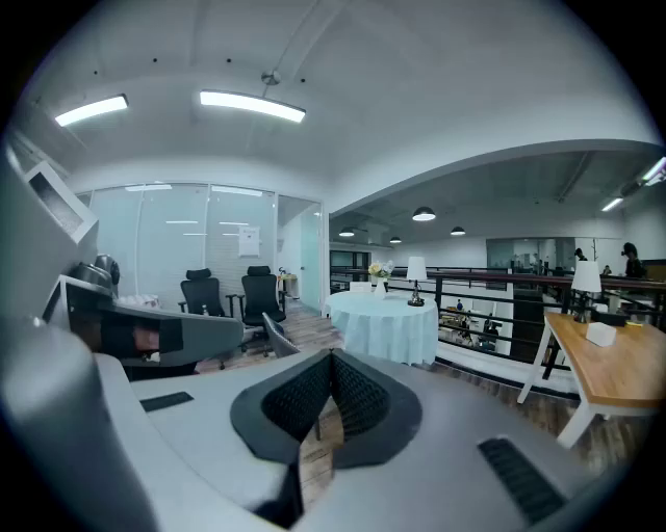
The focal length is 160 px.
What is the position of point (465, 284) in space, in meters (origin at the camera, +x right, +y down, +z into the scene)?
(5.418, 0.591, 5.340)

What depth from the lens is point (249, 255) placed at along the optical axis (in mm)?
2258

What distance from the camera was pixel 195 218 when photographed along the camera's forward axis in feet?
5.882

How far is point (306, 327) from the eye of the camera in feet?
8.591

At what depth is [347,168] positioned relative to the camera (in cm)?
263.0

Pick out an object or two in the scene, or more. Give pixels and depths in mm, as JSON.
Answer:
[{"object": "table", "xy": [384, 325], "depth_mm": 935}, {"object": "chair", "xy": [276, 338], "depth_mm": 635}]

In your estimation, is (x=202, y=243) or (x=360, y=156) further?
(x=360, y=156)

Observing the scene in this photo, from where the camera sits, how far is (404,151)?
167.1cm

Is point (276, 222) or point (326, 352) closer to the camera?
point (326, 352)

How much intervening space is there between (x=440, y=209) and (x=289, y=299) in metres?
5.941

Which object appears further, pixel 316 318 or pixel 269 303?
pixel 316 318

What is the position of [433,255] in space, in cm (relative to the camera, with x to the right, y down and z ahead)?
(399.5, -59.1, 567.9)

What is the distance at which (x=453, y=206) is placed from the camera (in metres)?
4.499

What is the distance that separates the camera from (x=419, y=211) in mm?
3109

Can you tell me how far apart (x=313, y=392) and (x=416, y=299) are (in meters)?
1.258

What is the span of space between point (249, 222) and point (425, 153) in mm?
2623

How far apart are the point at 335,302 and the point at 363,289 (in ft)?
1.869

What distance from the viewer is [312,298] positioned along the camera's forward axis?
3.357 m
